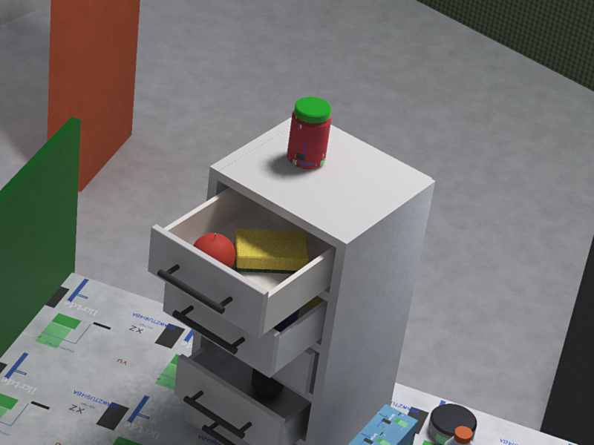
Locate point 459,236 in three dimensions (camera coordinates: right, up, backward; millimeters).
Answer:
(486, -43, -5027)

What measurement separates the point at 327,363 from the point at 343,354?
45mm

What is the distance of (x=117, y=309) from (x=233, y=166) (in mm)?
644

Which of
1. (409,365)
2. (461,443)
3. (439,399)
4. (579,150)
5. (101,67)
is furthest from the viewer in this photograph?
(579,150)

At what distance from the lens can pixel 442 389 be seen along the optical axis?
447.7cm

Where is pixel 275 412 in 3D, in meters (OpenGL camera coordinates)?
(-0.037, -0.321, -2.826)

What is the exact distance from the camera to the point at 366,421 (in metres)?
2.912

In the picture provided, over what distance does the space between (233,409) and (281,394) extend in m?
0.138

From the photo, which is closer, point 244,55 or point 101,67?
point 101,67

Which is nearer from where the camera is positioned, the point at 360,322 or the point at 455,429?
the point at 360,322

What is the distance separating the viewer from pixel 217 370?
9.497 feet

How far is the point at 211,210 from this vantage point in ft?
8.642

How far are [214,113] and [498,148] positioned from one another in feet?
3.033

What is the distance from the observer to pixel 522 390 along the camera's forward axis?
450.8 cm

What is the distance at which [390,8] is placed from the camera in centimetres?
608.9

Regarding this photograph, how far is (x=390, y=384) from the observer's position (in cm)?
292.5

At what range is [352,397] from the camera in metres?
2.812
